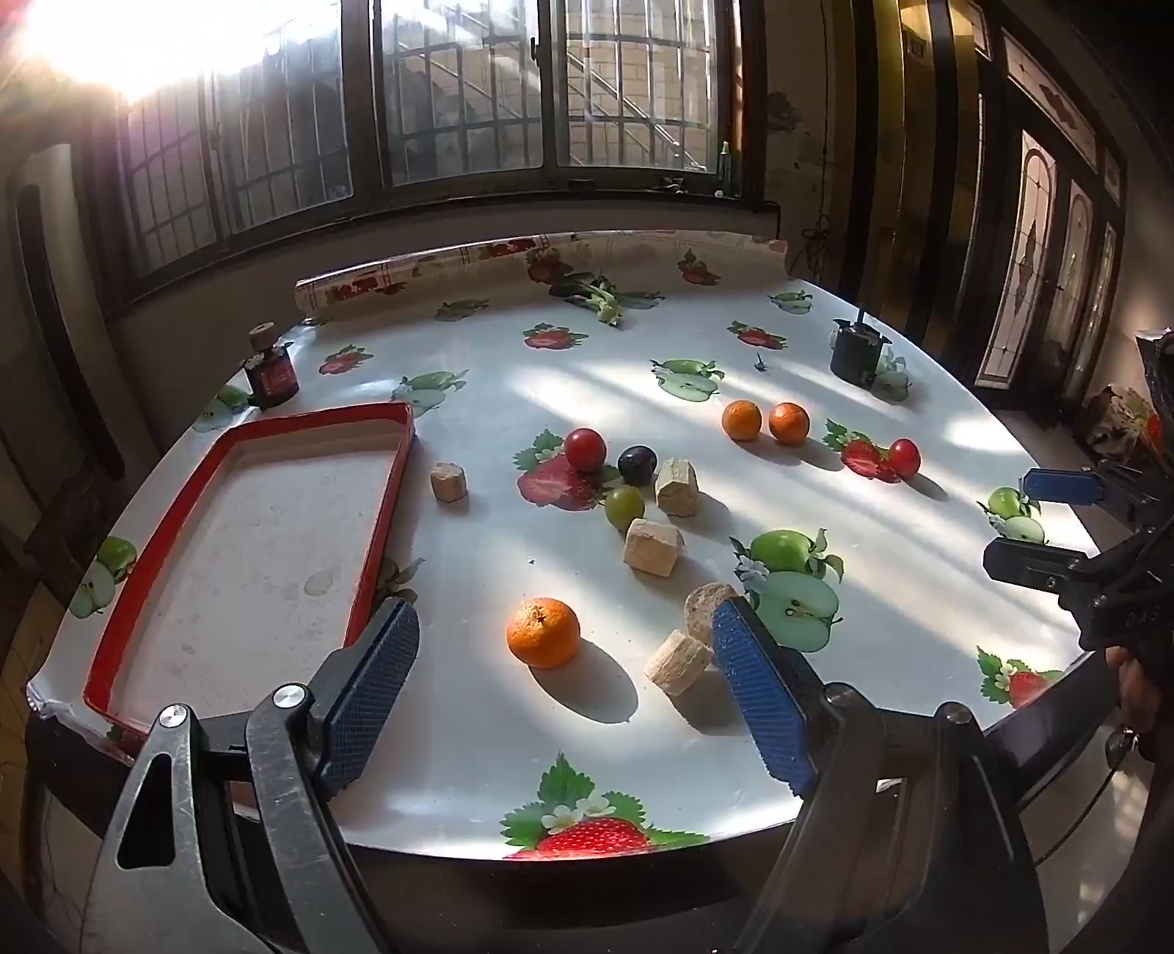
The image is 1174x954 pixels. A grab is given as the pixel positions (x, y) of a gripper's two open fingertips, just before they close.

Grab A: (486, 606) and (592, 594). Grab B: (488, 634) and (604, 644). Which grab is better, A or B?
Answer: B

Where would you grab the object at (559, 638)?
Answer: [[489, 648], [601, 635]]

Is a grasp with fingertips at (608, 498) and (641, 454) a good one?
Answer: No

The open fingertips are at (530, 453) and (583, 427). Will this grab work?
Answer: No

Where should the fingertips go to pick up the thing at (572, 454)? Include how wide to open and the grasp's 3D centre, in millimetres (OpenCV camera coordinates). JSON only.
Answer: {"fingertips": [[553, 473], [609, 446]], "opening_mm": 52, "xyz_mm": [13, -16, 329]}

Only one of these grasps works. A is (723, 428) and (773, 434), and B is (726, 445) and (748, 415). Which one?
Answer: B

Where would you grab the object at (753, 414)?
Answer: [[710, 418], [765, 445]]

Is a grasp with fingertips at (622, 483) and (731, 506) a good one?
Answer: No

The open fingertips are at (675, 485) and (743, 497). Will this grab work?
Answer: No

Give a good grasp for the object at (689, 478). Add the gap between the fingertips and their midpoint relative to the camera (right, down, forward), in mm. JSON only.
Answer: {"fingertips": [[638, 491], [710, 494]], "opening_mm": 49, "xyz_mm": [75, 7, 299]}

